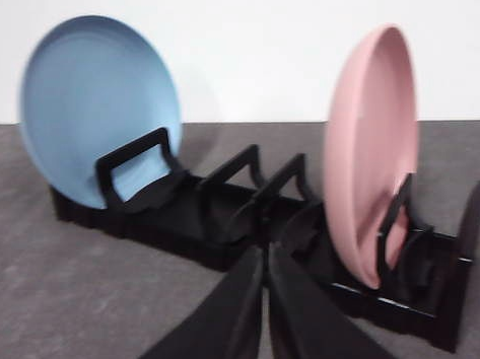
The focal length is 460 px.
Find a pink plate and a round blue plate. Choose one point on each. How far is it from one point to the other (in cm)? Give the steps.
Pink plate: pixel (370, 137), depth ≈ 39.8 cm
Round blue plate: pixel (97, 90), depth ≈ 49.6 cm
Offset across the image ≈ 27.7 cm
Depth offset = 49.6 − 39.8 = 9.8 cm
Straight-line distance = √(offset across the image² + depth offset²) = √(27.7² + 9.8²) = 29.4 cm
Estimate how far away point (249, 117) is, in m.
0.755
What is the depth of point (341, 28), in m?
0.695
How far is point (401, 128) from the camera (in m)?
0.437
